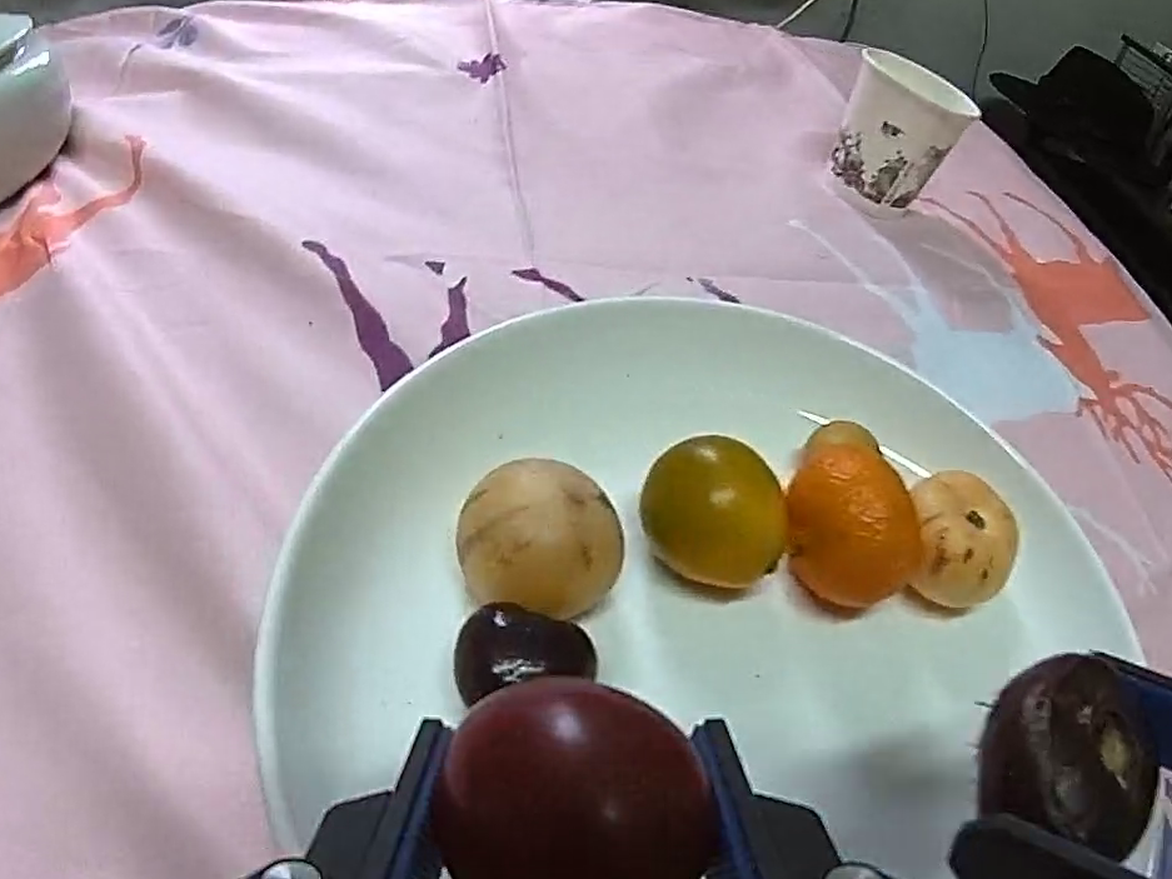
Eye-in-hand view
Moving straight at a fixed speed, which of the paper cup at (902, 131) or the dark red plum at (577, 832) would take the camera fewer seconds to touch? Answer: The dark red plum.
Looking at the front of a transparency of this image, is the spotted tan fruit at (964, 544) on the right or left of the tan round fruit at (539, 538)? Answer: Right.
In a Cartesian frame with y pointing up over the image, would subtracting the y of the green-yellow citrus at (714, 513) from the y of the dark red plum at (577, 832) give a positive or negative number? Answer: Negative.
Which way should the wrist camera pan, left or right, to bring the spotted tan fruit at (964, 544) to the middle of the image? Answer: Right.
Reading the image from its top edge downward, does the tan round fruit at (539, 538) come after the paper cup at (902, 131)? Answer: Yes.
